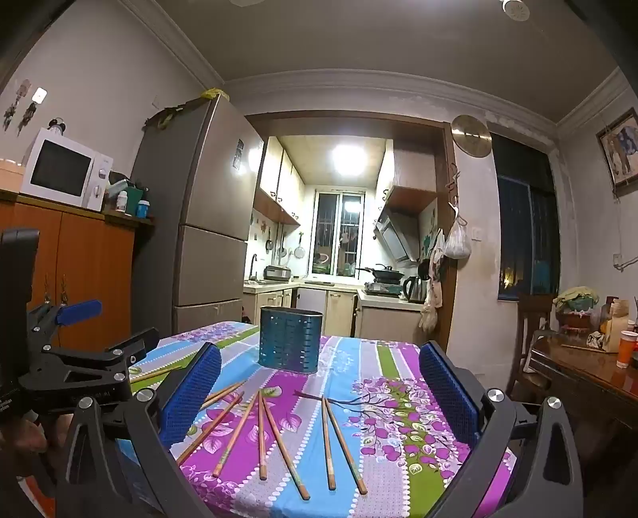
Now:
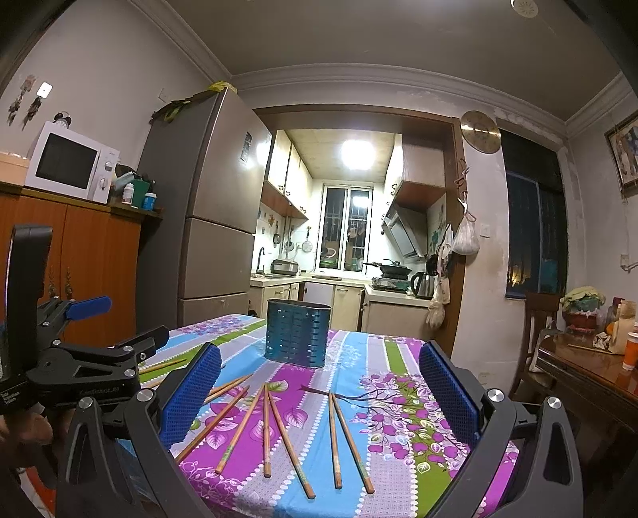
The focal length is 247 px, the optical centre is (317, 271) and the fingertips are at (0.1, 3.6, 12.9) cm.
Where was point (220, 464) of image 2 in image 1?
[217, 468]
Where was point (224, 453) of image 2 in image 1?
[221, 457]
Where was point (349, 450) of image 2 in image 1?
[342, 453]
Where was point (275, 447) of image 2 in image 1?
[270, 451]
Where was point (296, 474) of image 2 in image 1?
[291, 477]
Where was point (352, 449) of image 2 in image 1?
[345, 452]
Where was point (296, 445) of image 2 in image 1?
[290, 448]
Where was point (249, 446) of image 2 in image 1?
[245, 450]
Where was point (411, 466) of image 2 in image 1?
[403, 467]
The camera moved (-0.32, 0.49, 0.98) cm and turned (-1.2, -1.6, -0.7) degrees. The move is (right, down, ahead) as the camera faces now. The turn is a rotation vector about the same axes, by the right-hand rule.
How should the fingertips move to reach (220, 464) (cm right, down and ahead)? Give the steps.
Same point in image 1: (217, 468)
Lens distortion: too large to triangulate
Depth by eye: about 18.7 cm
Right of the camera: about -10.5 cm
Down from the camera: about 20.8 cm
Offset = (right, down, depth) - fingertips = (-10.5, 20.8, 18.7) - (0.1, 3.6, 12.9) = (-10.6, 17.2, 5.8) cm
Would closing now pinch that exact spot? no
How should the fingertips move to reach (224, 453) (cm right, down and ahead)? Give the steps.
Same point in image 1: (221, 457)
Lens distortion: too large to triangulate
Depth by eye: about 20.8 cm
Right of the camera: about -10.6 cm
Down from the camera: about 20.8 cm
Offset = (right, down, depth) - fingertips = (-10.6, 20.8, 20.8) - (0.1, 3.6, 12.9) = (-10.7, 17.2, 7.9) cm
Would closing now pinch that exact spot? no
